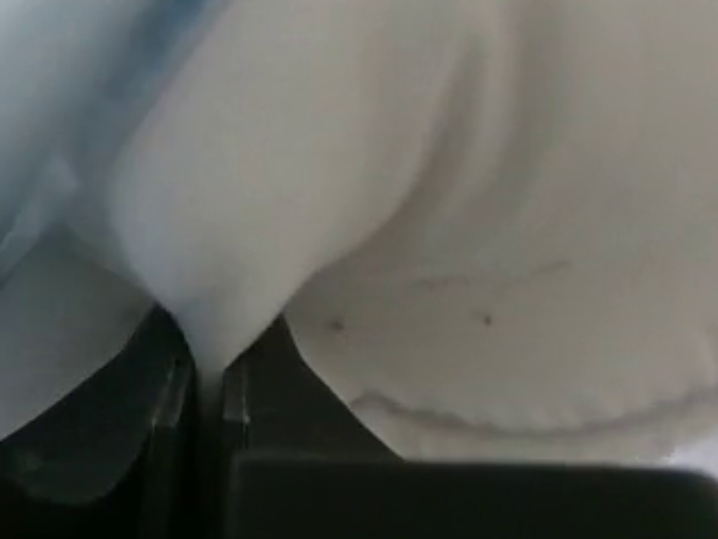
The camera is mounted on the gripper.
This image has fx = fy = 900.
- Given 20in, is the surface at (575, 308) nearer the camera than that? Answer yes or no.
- yes
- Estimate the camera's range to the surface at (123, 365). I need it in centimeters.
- around 10.0cm
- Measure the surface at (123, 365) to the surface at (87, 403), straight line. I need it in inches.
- around 0.4in
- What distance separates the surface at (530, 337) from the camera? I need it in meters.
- around 0.240m
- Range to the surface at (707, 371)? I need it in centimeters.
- around 25.2cm
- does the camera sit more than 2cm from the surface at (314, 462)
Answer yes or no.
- yes
